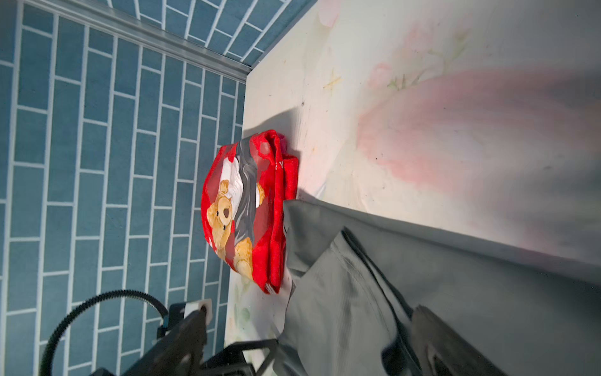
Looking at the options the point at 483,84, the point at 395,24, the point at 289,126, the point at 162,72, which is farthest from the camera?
the point at 162,72

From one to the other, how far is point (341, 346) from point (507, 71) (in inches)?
8.99

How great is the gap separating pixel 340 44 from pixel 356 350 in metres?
0.29

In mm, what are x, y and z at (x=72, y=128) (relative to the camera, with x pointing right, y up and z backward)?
(-422, 102, -410)

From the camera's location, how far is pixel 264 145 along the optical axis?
29.0 centimetres

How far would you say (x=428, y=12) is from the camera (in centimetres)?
16.2

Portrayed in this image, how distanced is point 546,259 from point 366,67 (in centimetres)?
18.6

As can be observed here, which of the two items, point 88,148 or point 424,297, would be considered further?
point 88,148

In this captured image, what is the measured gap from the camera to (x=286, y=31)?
368 mm

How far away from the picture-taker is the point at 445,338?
0.228 feet

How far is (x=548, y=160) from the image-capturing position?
0.10m

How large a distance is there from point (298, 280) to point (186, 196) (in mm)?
390

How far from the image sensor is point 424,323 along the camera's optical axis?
0.08 metres

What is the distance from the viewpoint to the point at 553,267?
9.8cm

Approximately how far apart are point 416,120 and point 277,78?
276 millimetres

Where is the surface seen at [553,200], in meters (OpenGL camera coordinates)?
(0.123, -0.006, -0.101)

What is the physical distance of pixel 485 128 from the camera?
0.13m

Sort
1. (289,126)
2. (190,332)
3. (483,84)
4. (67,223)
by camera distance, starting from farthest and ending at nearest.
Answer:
1. (67,223)
2. (289,126)
3. (483,84)
4. (190,332)

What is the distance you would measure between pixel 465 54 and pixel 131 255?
0.61 meters

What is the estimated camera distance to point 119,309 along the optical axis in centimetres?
46.0

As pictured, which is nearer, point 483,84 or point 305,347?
point 483,84

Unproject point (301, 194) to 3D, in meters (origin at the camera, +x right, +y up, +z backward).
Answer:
(0.002, -0.009, -0.285)

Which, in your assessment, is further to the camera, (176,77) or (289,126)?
(176,77)
